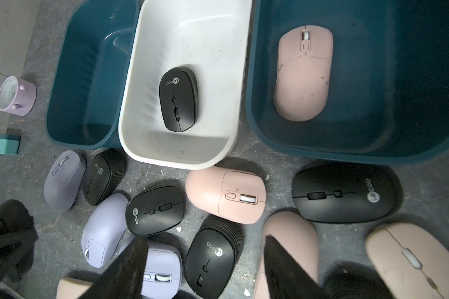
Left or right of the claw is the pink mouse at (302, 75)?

right

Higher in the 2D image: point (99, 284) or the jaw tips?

the jaw tips

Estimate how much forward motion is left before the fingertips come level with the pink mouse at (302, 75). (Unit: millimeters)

143 millimeters

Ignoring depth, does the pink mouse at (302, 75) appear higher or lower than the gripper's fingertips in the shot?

higher

